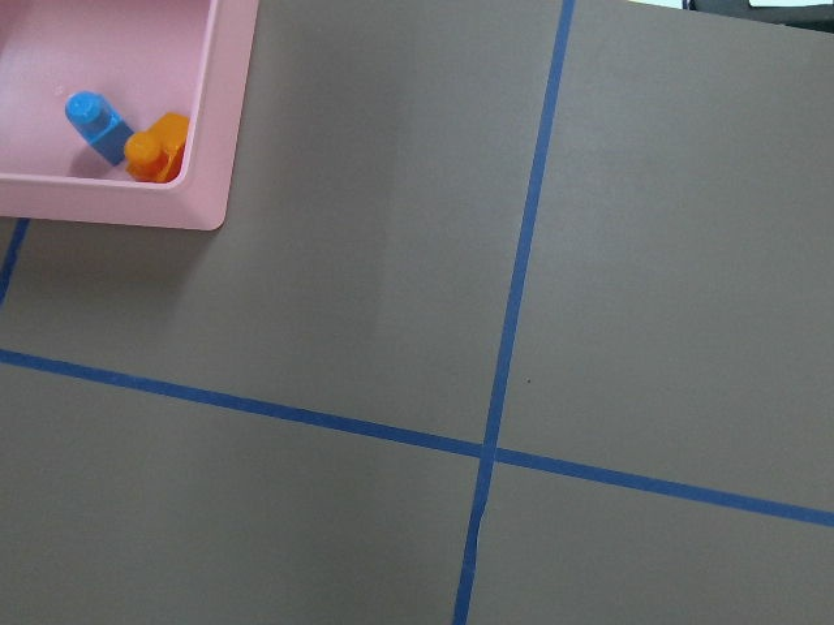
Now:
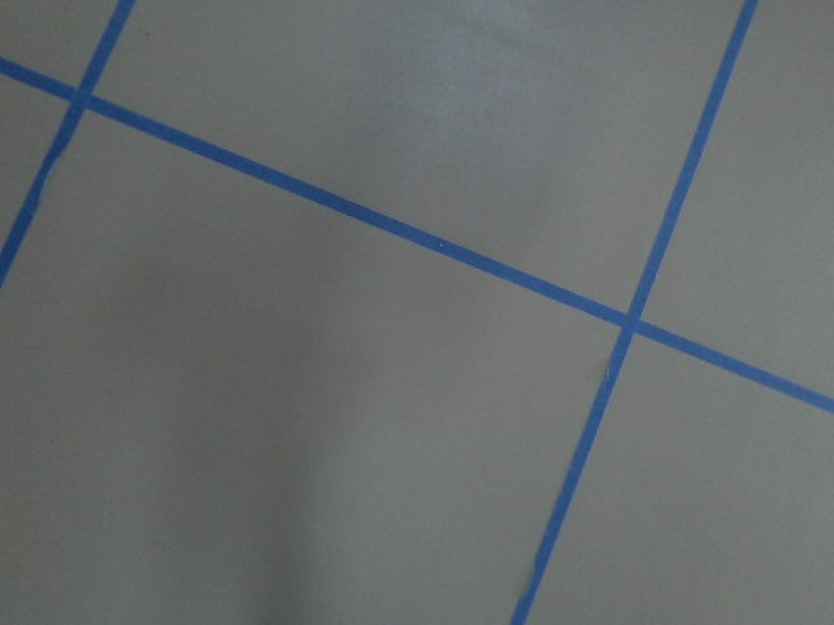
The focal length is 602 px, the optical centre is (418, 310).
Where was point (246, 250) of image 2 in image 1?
[669, 567]
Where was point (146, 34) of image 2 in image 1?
[530, 384]
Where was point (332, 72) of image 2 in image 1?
[696, 380]
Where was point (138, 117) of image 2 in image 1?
[542, 461]
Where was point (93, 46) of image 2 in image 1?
[488, 405]
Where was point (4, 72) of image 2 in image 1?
[421, 445]
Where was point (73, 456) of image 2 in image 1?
out of view
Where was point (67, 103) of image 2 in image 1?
[479, 462]
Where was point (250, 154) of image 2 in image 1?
[647, 473]
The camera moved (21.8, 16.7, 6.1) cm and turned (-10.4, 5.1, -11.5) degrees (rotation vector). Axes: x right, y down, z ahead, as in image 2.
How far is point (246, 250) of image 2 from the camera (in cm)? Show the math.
In image 1: (669, 567)
Lens distortion: small
Without the rotation = (669, 567) rotated by (10.4, -5.1, 11.5) degrees = (555, 476)
Disparity in x = 555 - 246 = 309 px
Pixels from centre = 555 - 418 = 137 px
Depth = (focal length · move right - pixels from centre · move ahead) / disparity = (602 · 21.8 - 137 · 6.1) / 309 = (13123.6 - 835.7) / 309 = 12287.9 / 309 = 39.8 cm
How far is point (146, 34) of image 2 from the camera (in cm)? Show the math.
In image 1: (530, 384)
Lens distortion: small
Without the rotation = (530, 384) rotated by (10.4, -5.1, 11.5) degrees = (469, 290)
Disparity in x = 469 - 146 = 323 px
Pixels from centre = 469 - 418 = 51 px
Depth = (focal length · move right - pixels from centre · move ahead) / disparity = (602 · 21.8 - 51 · 6.1) / 323 = (13123.6 - 311.1) / 323 = 12812.5 / 323 = 39.7 cm
